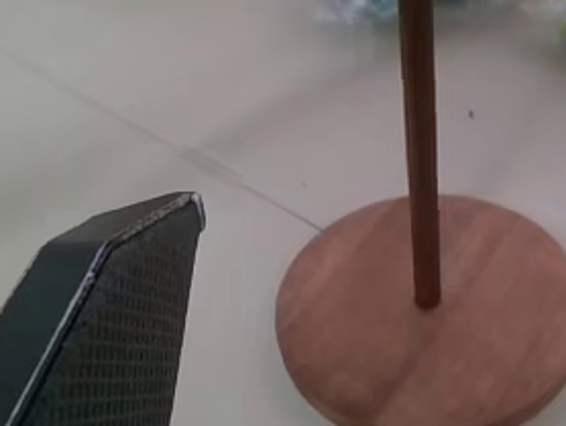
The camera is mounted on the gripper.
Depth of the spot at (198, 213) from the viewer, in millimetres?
102 millimetres
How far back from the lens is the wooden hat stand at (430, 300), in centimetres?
37.0 centimetres
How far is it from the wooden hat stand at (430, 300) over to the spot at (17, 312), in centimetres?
31.4 centimetres
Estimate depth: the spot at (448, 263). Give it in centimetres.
39.1 centimetres
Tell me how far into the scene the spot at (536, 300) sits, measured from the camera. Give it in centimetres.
36.6 centimetres
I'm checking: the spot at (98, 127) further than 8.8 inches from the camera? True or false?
true
